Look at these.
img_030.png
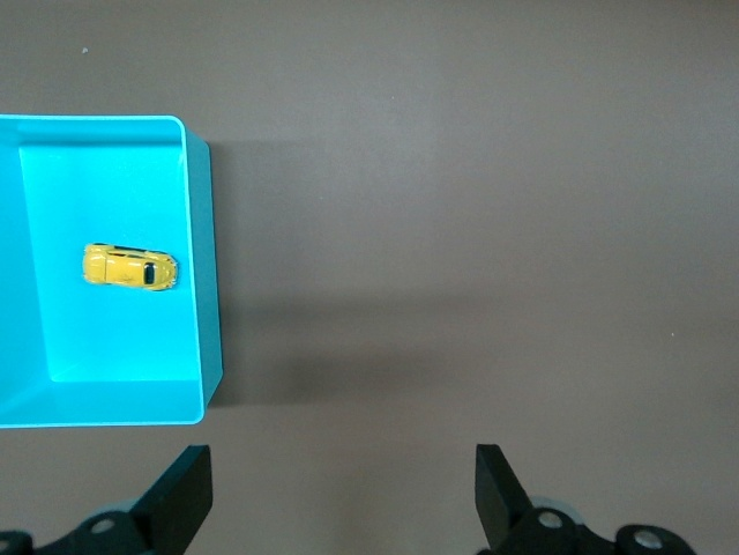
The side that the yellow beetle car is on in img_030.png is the left.
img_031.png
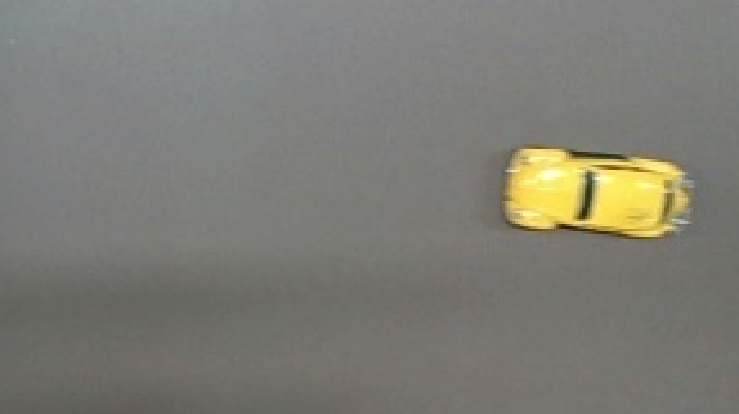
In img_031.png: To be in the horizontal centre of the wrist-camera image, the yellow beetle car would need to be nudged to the left.
